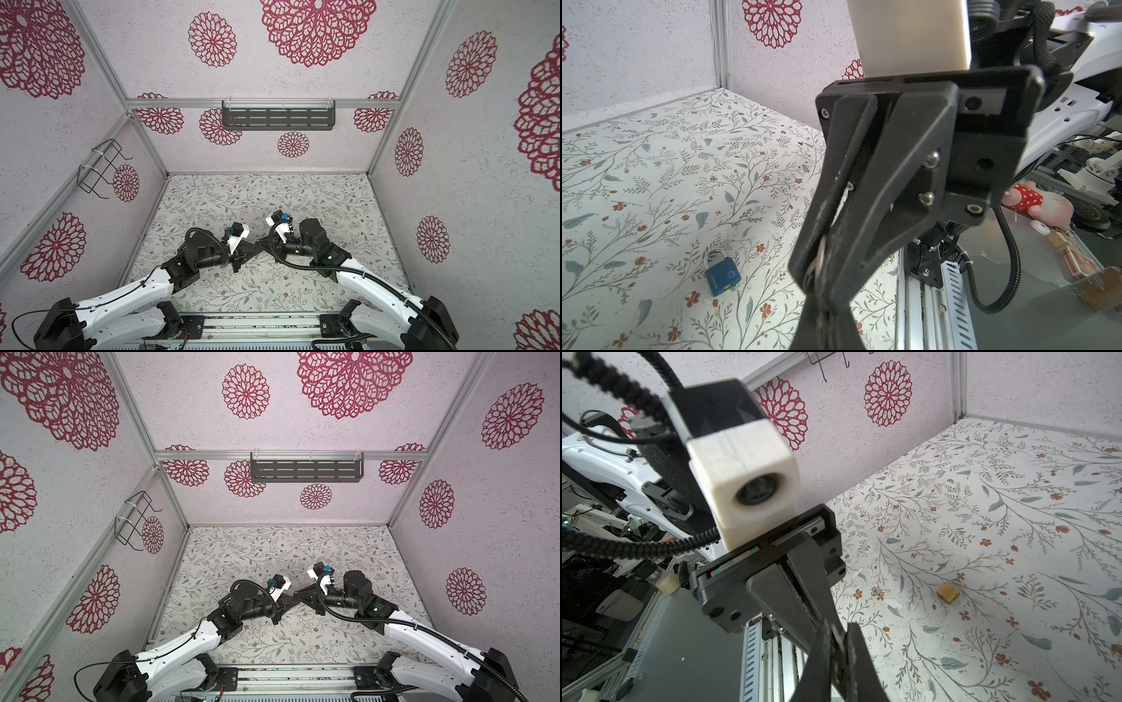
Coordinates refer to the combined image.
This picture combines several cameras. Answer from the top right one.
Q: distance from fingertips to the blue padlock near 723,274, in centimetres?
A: roughly 24.7 cm
